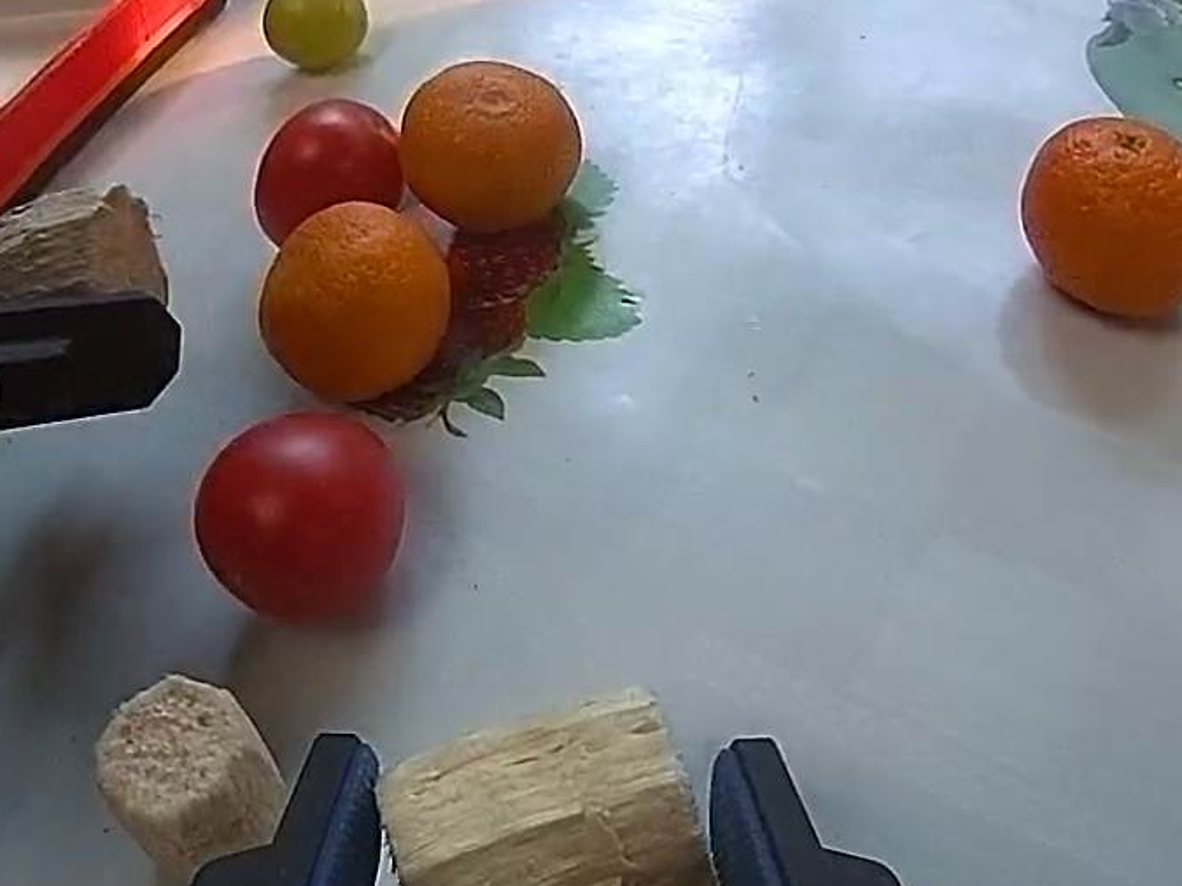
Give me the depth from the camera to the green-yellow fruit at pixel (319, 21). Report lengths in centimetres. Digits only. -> 25.7
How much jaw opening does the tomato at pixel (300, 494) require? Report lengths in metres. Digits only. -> 0.032
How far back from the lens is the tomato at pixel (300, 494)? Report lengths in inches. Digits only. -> 6.0
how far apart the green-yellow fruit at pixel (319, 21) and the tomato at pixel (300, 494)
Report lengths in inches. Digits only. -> 6.4
